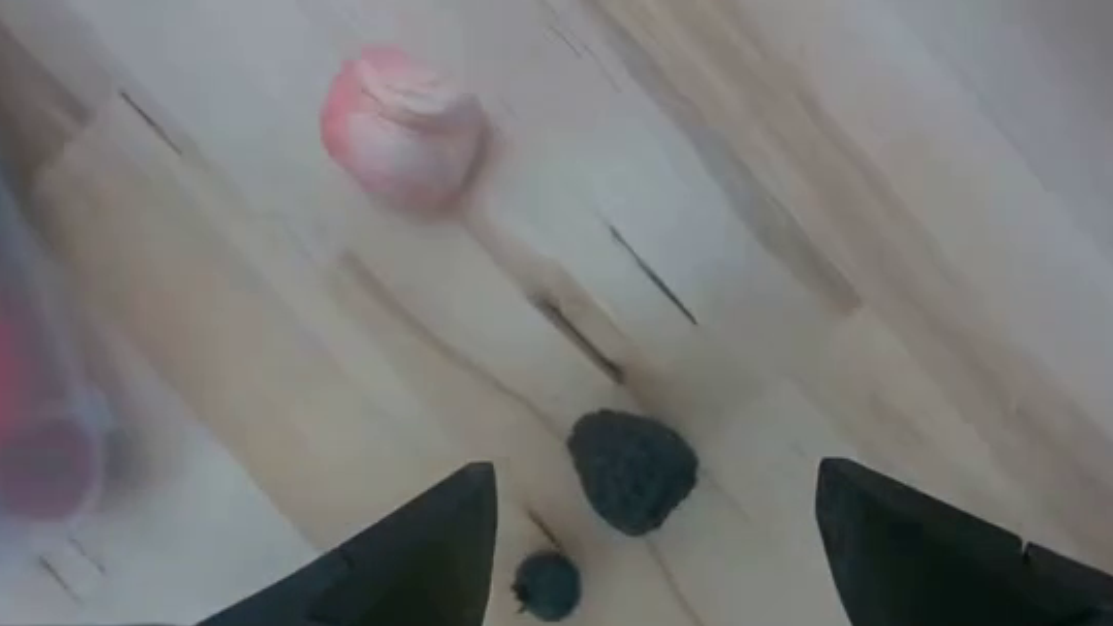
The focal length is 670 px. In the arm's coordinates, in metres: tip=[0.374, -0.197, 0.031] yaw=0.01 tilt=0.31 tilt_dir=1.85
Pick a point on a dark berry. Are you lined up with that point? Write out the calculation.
Dark berry: pixel (634, 474)
Spot straight below the gripper: (657, 454)
Gap right in the image ≈ -0.004 m
Gap up in the image ≈ -0.004 m
Image right, in the arm's axes = (cos(yaw), sin(yaw)) = (cos(0.01), sin(0.01)) = (1.000, 0.010)
Image up, in the arm's axes = (-sin(yaw), cos(yaw)) = (-0.010, 1.000)
Move = gap right × image right + gap up × image up = -0.004 × (1.000, 0.010) + (-0.004) × (-0.010, 1.000) = (-0.004, -0.004) m
Goal = tip + move = (0.374, -0.197) + (-0.004, -0.004) = (0.370, -0.201) m
Length of the move = √((-0.004)² + (-0.004)²) = 0.006 m
Lined up (within 0.02 m)? 0.006 < 0.02, so yes
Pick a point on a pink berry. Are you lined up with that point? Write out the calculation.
Pink berry: pixel (405, 129)
Spot straight below the gripper: (657, 454)
Gap right in the image ≈ -0.048 m
Gap up in the image ≈ 0.062 m
Image right, in the arm's axes = (cos(yaw), sin(yaw)) = (cos(0.01), sin(0.01)) = (1.000, 0.010)
Image up, in the arm's axes = (-sin(yaw), cos(yaw)) = (-0.010, 1.000)
Move = gap right × image right + gap up × image up = -0.048 × (1.000, 0.010) + 0.062 × (-0.010, 1.000) = (-0.049, 0.062) m
Goal = tip + move = (0.374, -0.197) + (-0.049, 0.062) = (0.325, -0.135) m
Length of the move = √((-0.049)² + 0.062²) = 0.079 m
Lined up (within 0.02 m)? 0.079 ≥ 0.02, so no
